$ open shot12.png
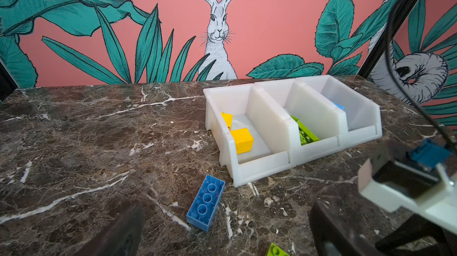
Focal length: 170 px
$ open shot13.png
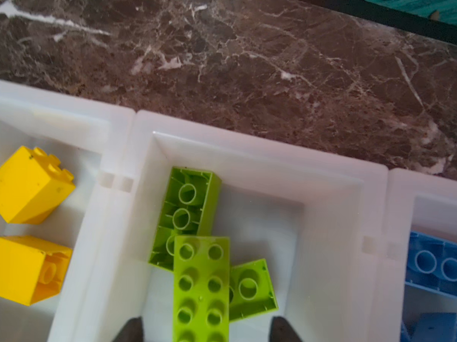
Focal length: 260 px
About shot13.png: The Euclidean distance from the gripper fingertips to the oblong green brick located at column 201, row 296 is 1.9 inches.
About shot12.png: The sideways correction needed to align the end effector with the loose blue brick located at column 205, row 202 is 0.9 inches to the left.
